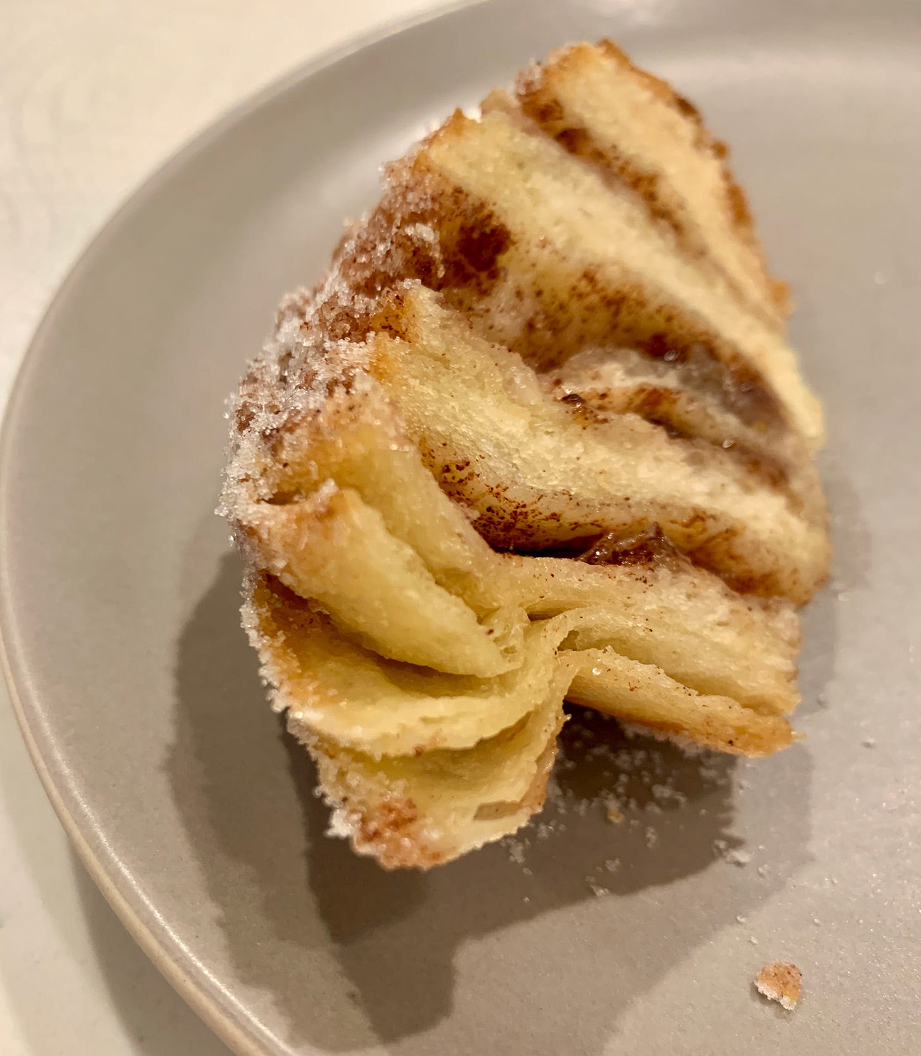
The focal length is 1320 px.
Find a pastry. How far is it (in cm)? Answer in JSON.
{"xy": [527, 466], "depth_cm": 13.9}
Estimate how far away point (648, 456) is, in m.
0.148
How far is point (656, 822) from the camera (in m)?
0.154
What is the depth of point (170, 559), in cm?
17.2
